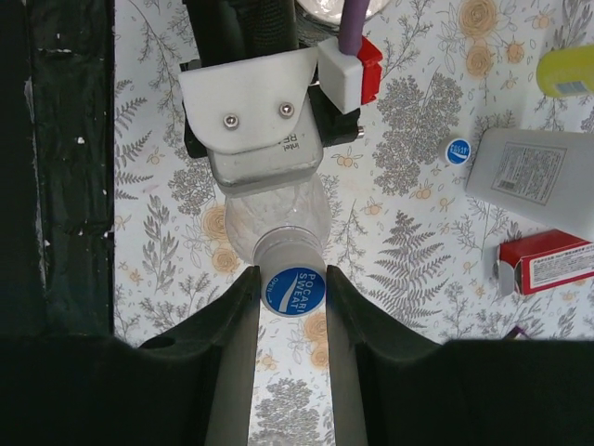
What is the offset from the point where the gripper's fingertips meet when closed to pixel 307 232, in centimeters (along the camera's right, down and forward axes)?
(0.6, -1.7, 0.8)

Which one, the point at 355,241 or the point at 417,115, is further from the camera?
the point at 355,241

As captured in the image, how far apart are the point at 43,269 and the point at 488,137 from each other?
0.480m

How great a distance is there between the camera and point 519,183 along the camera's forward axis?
324 mm

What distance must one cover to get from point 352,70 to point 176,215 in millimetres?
301

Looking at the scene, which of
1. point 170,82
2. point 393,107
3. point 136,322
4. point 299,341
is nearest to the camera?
point 170,82

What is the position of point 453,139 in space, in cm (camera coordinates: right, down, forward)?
(16.0, -8.9, 37.1)

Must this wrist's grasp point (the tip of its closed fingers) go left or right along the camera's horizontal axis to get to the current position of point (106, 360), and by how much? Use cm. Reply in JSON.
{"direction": "left", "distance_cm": 1.6}

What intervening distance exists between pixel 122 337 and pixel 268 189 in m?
0.349

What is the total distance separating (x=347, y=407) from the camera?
73mm

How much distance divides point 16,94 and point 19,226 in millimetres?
125

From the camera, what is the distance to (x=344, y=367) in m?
0.078

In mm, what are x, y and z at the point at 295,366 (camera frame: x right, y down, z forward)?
(-2, 171, 447)

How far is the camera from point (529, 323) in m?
0.471

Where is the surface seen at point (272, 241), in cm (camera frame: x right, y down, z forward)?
(-1.1, 0.6, 15.5)

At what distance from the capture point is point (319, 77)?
0.419 feet

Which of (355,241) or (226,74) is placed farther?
(355,241)

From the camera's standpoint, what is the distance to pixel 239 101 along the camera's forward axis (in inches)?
5.06

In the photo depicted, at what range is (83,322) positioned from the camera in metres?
0.400

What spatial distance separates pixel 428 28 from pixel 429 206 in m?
0.180

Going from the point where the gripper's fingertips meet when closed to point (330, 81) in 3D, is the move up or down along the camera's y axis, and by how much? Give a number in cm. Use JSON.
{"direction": "up", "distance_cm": 6.7}

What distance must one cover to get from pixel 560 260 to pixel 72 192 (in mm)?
521

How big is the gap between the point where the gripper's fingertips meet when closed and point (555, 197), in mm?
248

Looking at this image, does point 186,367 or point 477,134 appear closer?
point 186,367

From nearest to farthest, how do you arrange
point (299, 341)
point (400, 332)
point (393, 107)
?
point (400, 332) → point (393, 107) → point (299, 341)

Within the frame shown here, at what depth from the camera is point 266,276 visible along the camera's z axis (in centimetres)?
14.6

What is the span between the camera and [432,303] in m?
0.443
